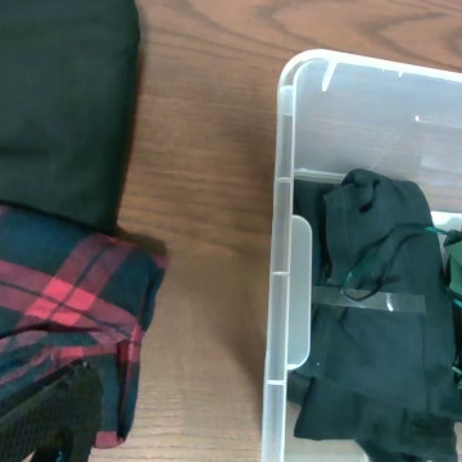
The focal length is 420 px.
Q: If the black garment at (x=8, y=72) were pushed directly toward the centre of the photo, which way would it move in the image, left or right?
A: Right
Q: If you pull the plaid toward the centre of the photo, on which side of it are you, left or right?
A: Right
Q: If I nudge the plaid horizontally to increase its separation from the gripper, does it move right or left?
A: Left
